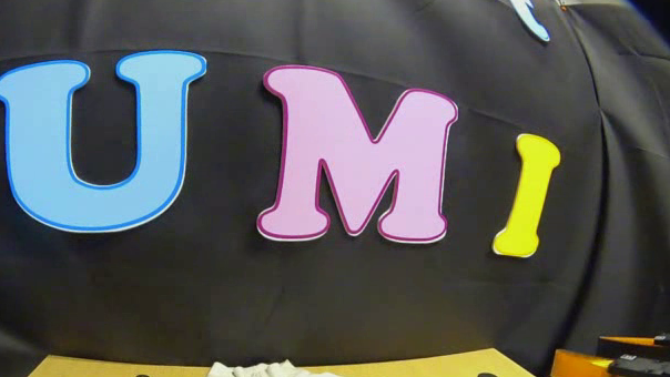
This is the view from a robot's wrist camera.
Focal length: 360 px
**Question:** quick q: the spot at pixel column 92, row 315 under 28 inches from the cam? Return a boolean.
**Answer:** True

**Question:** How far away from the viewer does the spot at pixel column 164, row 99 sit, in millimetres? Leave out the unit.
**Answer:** 473

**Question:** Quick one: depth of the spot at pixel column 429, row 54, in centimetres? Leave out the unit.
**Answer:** 62.6

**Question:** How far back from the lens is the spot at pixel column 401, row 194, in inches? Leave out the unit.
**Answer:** 24.8

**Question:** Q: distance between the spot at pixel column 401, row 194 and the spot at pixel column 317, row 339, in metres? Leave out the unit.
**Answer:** 0.361

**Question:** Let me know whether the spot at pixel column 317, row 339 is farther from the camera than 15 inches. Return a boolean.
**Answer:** True

